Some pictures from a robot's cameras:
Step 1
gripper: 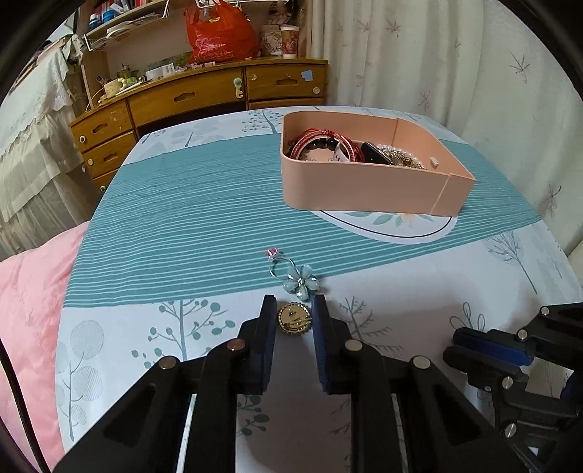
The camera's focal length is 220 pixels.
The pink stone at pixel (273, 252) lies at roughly 6 in from the camera.
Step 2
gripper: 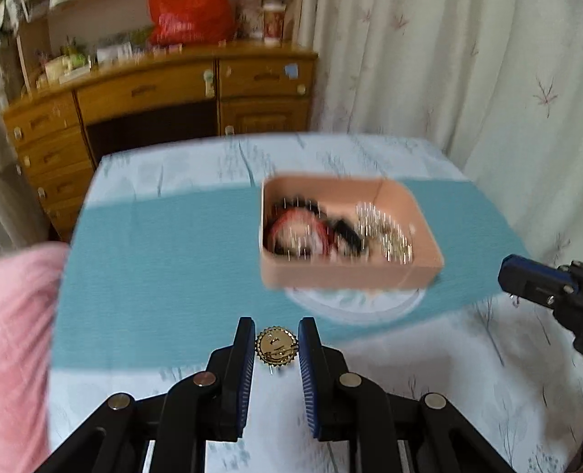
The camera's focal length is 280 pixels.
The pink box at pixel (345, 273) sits 10 in from the camera.
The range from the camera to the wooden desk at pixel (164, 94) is 31 in.
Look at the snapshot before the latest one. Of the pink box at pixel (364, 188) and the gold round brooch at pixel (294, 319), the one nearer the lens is the gold round brooch.
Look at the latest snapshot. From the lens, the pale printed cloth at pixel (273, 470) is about 6 in away.
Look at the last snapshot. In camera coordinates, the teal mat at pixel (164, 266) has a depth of 10 in.
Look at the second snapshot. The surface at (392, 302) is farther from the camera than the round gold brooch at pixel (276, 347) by 6 in.
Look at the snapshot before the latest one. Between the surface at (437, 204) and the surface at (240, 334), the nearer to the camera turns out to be the surface at (240, 334).
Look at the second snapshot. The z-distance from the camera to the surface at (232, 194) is 14 in.
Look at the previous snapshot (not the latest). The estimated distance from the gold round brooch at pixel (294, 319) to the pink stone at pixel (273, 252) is 2 in.
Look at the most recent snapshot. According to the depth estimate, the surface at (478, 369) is 9 in from the camera.
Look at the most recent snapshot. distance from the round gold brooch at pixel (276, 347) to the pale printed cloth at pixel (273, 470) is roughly 5 in
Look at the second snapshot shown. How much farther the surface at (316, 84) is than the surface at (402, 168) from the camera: 19 in.
